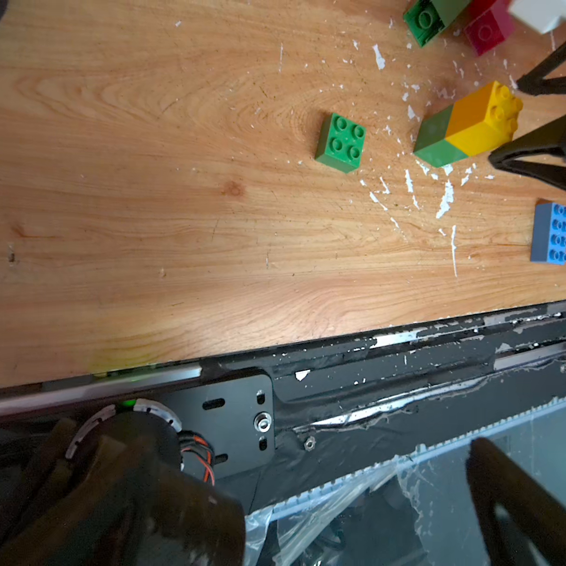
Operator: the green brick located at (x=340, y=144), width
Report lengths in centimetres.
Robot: 3.4 centimeters
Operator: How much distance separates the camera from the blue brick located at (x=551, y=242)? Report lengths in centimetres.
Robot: 35.2 centimeters
